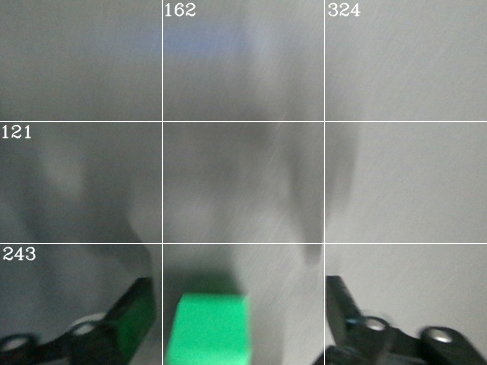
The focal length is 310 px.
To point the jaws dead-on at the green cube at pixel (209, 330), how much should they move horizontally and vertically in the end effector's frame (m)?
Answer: 0.012 m left, 0.001 m down.
